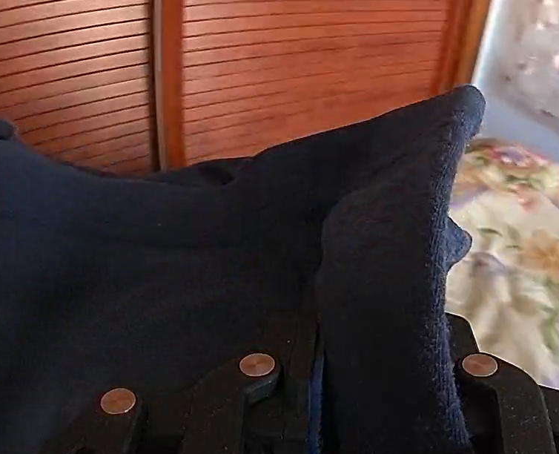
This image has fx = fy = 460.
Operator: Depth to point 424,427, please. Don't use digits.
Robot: Three inches
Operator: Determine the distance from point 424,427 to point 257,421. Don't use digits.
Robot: One inch
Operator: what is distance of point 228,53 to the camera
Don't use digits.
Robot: Thirty inches
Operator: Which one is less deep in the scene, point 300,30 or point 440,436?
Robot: Point 440,436
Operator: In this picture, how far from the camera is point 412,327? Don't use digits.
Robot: Three inches
